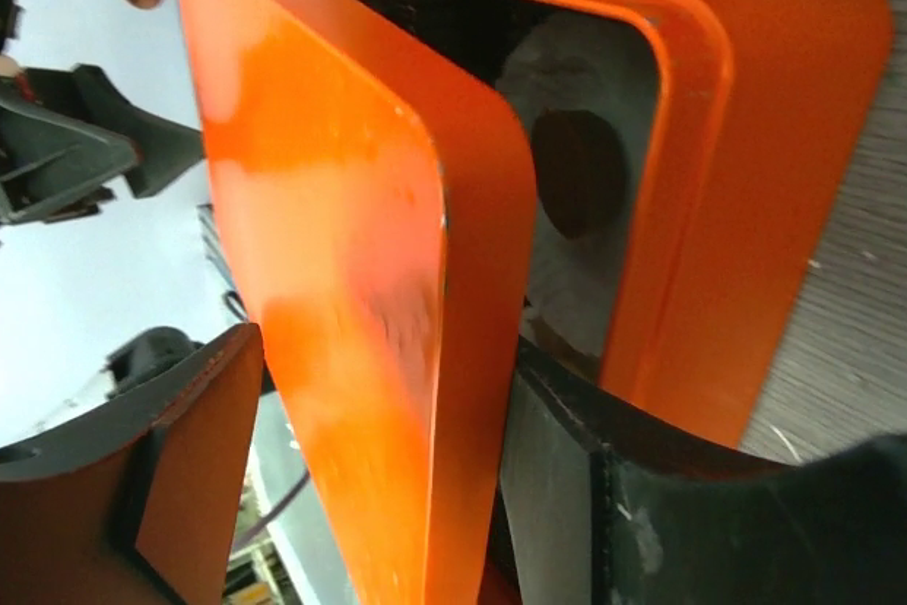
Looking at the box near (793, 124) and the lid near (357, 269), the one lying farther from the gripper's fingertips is the box.
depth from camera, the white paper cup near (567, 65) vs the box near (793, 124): farther
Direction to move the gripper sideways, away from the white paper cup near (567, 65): left.
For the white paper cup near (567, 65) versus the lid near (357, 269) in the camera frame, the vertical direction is up.
